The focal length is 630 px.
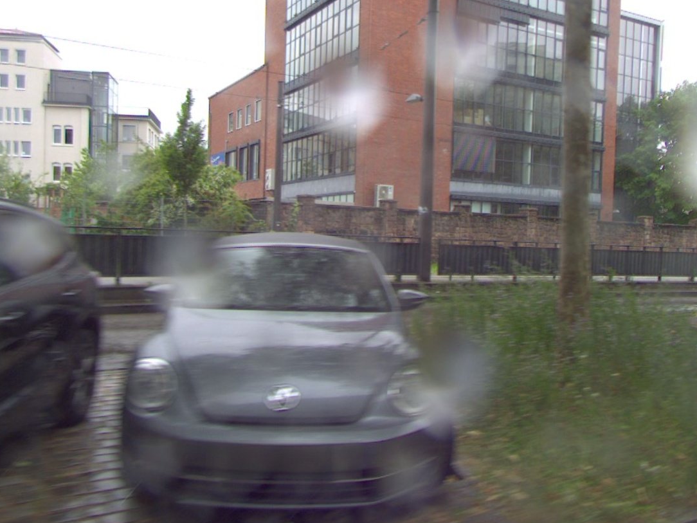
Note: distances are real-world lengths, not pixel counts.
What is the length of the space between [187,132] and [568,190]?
18483 mm

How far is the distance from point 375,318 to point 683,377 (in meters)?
3.11

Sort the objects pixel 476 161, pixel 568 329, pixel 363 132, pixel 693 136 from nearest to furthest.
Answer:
pixel 568 329 → pixel 363 132 → pixel 476 161 → pixel 693 136

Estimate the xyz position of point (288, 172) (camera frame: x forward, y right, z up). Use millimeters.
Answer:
(40352, -3906, 5471)

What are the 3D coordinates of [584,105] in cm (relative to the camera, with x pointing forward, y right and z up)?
(647, 237, 152)

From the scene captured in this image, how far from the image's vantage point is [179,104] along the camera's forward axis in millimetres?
22627

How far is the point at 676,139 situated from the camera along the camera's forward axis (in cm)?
4250

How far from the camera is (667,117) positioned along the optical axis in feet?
147

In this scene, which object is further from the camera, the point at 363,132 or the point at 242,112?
the point at 242,112

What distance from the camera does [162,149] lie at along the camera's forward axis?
75.5 ft

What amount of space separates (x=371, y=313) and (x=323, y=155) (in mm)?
33272

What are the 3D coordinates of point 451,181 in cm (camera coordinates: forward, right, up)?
(3550, 567, 430)

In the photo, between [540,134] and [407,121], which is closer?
[407,121]

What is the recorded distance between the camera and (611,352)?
5.96 m

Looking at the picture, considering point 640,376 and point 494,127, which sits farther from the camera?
point 494,127

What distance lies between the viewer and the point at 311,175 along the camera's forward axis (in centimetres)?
3738

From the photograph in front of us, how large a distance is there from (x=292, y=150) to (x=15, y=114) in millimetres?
48067

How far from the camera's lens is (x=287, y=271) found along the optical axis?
604cm

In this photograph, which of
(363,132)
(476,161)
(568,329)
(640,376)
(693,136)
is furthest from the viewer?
(693,136)

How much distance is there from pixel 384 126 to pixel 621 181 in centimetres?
2058

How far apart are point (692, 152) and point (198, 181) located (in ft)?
110

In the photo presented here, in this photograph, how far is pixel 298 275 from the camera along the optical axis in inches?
240

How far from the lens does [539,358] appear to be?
5658 millimetres
